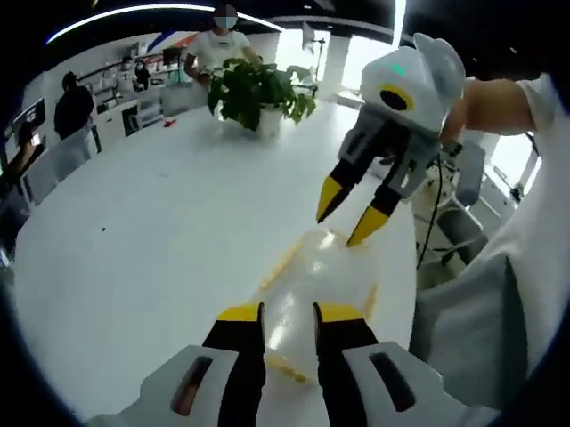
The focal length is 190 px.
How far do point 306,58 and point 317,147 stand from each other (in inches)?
69.14

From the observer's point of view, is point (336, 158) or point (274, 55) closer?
point (336, 158)

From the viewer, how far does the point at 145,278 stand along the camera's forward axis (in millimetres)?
214

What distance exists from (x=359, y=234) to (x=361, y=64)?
217.39 inches

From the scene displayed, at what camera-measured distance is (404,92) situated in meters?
0.09

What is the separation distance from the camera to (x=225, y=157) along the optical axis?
0.49m

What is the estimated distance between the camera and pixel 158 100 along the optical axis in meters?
1.81

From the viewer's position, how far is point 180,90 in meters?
1.92

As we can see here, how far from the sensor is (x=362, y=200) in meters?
0.43

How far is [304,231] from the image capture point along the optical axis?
33.4cm

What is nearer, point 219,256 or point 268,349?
point 268,349

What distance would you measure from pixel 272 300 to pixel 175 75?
4119 mm

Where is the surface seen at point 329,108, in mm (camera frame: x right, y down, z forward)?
(308, -830, 1299)

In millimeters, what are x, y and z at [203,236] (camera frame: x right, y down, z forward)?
(-145, 38, 294)

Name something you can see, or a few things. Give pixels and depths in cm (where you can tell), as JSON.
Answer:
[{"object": "clear plastic container", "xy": [312, 285]}, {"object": "potted plant", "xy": [258, 93], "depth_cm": 49.1}, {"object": "white table", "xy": [134, 240], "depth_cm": 25.6}]

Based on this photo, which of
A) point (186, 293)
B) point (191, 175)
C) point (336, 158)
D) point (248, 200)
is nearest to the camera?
point (186, 293)

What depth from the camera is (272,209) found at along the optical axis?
36.6cm

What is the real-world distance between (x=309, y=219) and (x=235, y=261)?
16.1 cm
